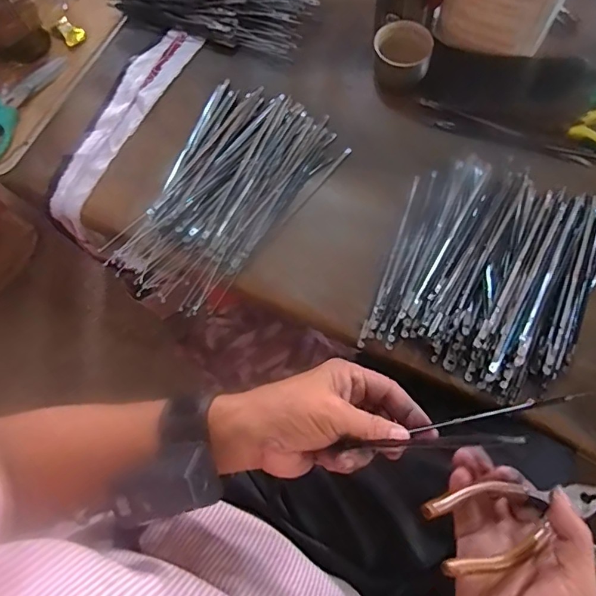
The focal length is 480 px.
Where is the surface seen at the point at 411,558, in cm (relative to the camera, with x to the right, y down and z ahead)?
(9.5, 21.5, 41.2)

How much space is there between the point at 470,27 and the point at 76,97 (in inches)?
18.77

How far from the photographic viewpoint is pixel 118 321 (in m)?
1.190

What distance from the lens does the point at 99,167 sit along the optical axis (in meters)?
0.548

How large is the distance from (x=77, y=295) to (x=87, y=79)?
0.721 metres

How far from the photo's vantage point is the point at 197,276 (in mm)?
491

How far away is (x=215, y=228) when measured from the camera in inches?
19.41

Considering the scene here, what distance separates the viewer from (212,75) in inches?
22.82

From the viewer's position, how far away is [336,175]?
0.520 meters

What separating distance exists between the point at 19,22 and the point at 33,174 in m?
0.175

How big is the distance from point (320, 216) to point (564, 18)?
1.306ft

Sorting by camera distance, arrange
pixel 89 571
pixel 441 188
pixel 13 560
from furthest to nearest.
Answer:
pixel 441 188, pixel 89 571, pixel 13 560

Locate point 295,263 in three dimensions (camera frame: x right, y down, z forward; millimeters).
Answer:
(-3, -39, 513)

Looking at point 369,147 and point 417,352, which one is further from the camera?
point 369,147

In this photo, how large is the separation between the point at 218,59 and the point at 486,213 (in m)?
0.379

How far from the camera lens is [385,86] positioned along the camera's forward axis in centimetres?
54.7

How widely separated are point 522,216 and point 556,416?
0.625 feet

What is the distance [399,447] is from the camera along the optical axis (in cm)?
33.1

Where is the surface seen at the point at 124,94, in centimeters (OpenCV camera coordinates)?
(-20.7, -24.6, 56.8)

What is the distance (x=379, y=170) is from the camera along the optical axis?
0.520m

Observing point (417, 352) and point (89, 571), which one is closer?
point (89, 571)

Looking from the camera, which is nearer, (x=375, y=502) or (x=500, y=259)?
(x=375, y=502)

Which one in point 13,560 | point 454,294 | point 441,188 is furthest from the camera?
point 441,188
